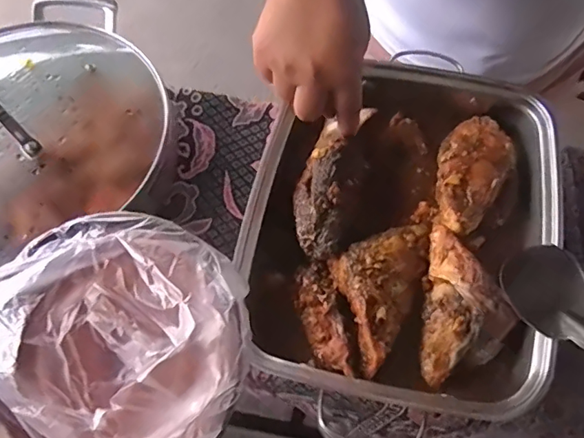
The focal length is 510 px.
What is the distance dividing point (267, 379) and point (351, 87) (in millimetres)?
278

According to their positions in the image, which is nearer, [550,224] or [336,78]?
[336,78]

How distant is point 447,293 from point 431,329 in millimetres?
37

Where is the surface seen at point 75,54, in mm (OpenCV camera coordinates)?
(-242, -185, 588)

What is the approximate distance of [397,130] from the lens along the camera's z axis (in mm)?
546

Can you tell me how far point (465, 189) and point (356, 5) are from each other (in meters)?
0.213

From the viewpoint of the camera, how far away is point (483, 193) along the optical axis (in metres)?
0.475

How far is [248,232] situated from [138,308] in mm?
229

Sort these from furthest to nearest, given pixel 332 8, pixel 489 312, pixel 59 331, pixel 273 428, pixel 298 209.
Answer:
pixel 273 428
pixel 298 209
pixel 489 312
pixel 332 8
pixel 59 331

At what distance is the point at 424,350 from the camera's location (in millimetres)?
442

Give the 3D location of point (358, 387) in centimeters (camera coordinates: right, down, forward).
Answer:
(5.3, 13.4, 40.4)

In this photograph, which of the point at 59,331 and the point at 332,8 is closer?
the point at 59,331

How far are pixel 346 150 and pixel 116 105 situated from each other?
0.802 ft

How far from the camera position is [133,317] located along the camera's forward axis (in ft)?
0.786

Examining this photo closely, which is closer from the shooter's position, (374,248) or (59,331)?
(59,331)

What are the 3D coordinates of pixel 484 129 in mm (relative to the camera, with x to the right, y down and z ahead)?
(200, -93, 519)

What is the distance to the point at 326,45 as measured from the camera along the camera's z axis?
343mm

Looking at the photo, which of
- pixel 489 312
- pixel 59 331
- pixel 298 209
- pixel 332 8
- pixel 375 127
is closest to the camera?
pixel 59 331

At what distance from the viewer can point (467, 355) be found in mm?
429

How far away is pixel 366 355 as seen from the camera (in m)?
0.430

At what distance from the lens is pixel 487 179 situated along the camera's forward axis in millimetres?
480

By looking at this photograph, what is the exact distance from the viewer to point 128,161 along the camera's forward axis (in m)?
0.524

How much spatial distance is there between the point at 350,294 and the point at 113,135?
288 millimetres
